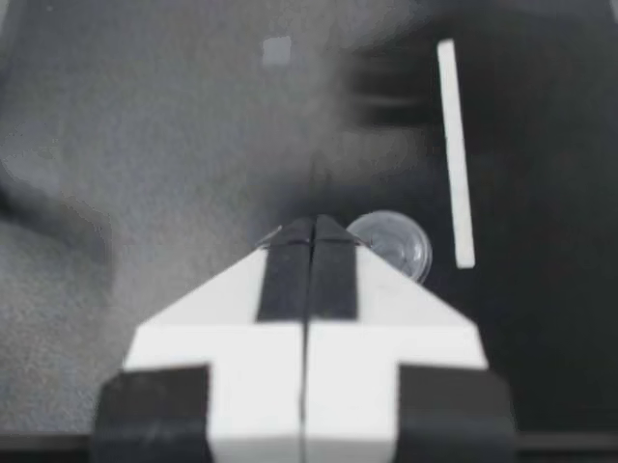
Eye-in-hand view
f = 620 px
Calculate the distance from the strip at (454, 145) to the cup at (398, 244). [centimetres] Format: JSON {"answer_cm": 6.7}
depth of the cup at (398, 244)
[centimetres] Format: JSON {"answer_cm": 32.6}
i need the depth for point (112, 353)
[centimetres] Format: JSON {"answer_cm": 33.8}
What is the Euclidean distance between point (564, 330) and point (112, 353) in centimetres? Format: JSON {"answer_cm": 23.5}
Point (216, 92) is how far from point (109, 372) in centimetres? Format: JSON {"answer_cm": 18.3}
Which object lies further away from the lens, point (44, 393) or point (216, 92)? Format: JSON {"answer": "point (216, 92)"}
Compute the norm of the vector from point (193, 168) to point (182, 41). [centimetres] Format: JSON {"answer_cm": 10.1}
